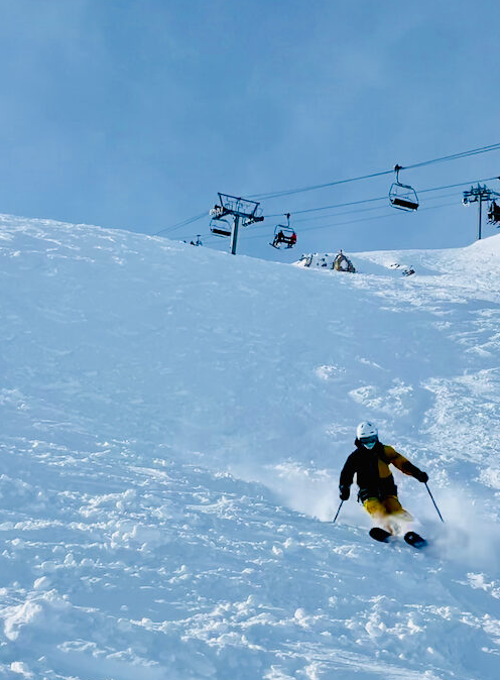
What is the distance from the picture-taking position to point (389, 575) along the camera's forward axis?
5.75m

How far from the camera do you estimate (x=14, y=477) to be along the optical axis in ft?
23.7

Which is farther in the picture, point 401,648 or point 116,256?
point 116,256

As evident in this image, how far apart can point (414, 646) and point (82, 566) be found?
264 cm

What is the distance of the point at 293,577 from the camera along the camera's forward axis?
5.52m

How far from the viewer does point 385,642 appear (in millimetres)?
4579

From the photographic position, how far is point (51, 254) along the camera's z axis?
60.3ft

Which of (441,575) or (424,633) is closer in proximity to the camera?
(424,633)

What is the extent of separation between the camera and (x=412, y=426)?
1083 centimetres

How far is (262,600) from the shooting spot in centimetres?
503

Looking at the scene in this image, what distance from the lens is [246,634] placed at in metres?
4.48

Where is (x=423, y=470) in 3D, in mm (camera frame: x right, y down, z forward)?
(2471, 1855, 9273)

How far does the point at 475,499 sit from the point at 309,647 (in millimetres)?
4590

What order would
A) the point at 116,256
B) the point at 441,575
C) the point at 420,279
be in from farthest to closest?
1. the point at 420,279
2. the point at 116,256
3. the point at 441,575

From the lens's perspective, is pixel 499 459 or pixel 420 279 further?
pixel 420 279

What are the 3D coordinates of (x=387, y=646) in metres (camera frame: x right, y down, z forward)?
(0.97, 2.16, 4.52)

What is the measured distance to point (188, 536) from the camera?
20.2 ft

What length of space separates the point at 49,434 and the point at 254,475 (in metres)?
2.85

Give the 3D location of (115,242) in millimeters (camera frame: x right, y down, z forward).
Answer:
(-4141, -2972, 20827)

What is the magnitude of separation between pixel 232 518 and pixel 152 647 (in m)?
2.67

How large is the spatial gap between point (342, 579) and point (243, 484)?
2.83m

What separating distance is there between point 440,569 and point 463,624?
108cm

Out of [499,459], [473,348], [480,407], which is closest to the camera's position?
[499,459]
